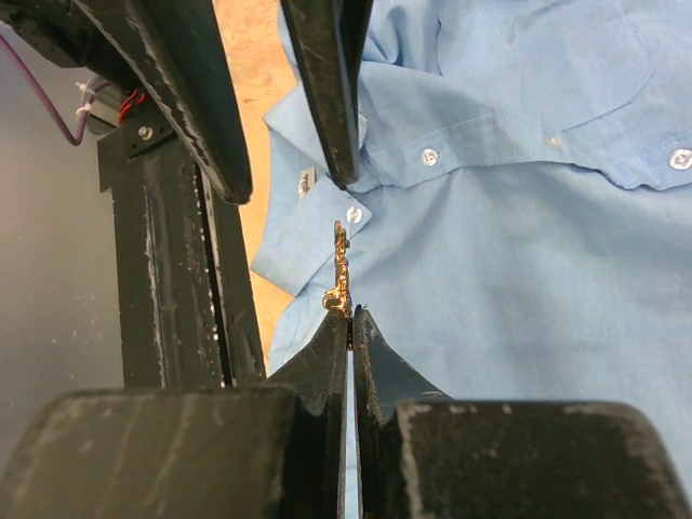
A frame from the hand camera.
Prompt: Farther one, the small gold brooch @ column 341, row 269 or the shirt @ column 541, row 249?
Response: the shirt

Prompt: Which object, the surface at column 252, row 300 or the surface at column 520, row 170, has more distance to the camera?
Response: the surface at column 252, row 300

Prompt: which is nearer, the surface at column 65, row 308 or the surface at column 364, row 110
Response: the surface at column 364, row 110

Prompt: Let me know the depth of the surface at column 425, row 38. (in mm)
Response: 275 millimetres

